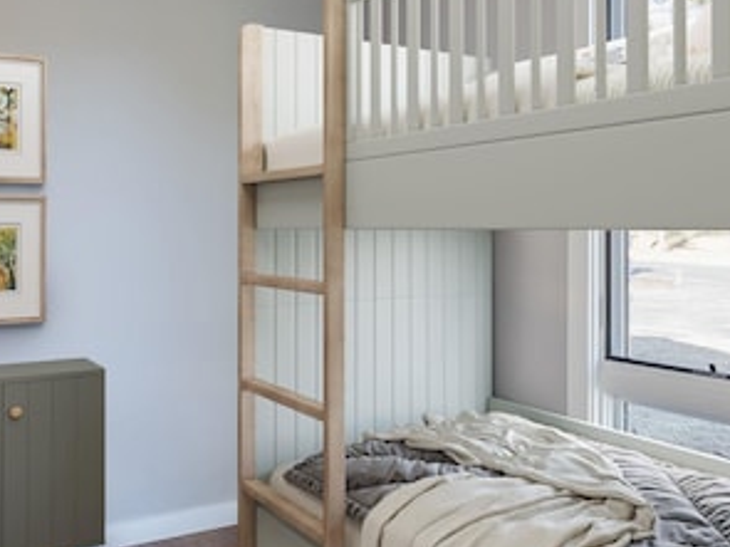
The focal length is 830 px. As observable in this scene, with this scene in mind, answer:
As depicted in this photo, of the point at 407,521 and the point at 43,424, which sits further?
the point at 43,424

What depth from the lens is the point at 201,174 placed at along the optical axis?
127 inches

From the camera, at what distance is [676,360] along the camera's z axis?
266 centimetres

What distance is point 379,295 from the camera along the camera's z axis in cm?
274

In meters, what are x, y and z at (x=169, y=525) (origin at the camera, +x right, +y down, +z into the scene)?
(-0.75, 0.96, 3.19)

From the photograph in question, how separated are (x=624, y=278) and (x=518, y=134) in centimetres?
145

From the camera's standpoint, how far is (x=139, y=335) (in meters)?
3.12

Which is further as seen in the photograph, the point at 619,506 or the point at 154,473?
the point at 154,473

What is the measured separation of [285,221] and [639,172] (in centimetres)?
127

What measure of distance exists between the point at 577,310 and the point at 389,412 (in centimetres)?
71

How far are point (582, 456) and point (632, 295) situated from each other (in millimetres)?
714

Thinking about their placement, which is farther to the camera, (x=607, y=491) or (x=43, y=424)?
(x=43, y=424)

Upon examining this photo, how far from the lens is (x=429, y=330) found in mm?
2933

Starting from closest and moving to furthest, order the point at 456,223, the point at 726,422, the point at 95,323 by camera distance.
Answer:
the point at 456,223 → the point at 726,422 → the point at 95,323

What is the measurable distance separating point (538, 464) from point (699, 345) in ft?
2.31

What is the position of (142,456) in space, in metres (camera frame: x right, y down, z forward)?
(-0.85, 0.69, 3.15)

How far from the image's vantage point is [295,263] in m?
2.58

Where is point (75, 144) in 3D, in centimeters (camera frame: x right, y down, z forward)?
(-106, -47, 296)

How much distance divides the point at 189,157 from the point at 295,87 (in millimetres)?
815

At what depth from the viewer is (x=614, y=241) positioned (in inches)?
111

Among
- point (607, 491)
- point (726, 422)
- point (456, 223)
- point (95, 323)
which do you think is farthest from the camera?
point (95, 323)

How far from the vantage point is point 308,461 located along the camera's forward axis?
246 cm

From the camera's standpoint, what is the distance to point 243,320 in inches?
98.5
